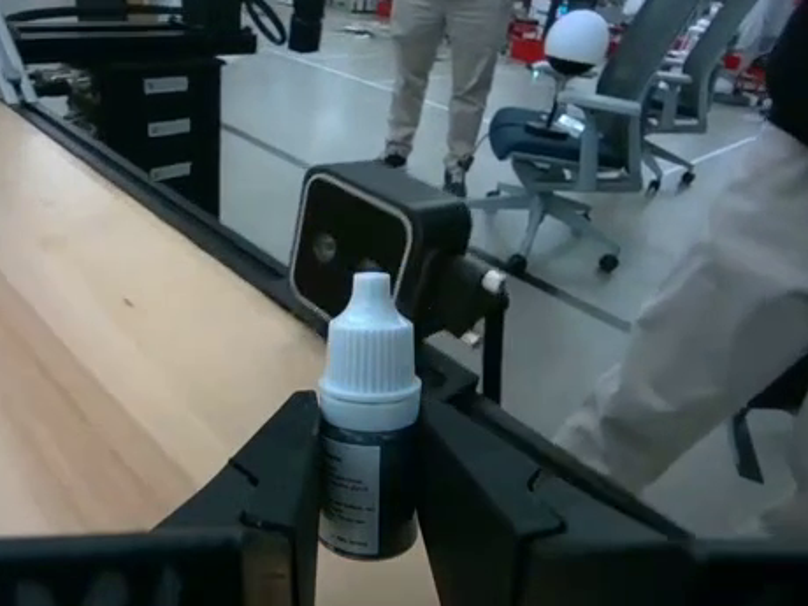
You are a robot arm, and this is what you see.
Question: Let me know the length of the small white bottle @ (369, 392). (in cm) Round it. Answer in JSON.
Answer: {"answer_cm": 5}

